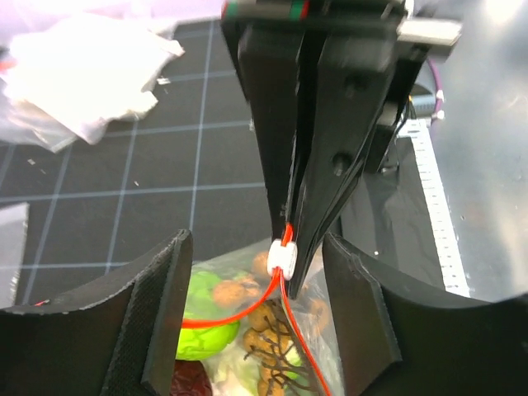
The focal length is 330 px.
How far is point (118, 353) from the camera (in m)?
0.072
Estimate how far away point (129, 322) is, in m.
0.078
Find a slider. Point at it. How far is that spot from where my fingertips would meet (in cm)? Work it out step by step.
Where the fingertips would meet: pixel (257, 239), depth ≈ 14.9 cm
Slider: pixel (283, 257), depth ≈ 14.2 cm
Ahead = object depth - fingertip depth = 14.2 - 14.9 = -0.7 cm
Right of the fingertips ≈ 1.1 cm
Down from the fingertips ≈ 0.7 cm
Distance = √(ahead² + right² + down²) = √((-0.7)² + 1.1² + 0.7²) = 1.5 cm
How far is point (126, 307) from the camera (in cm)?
7.6
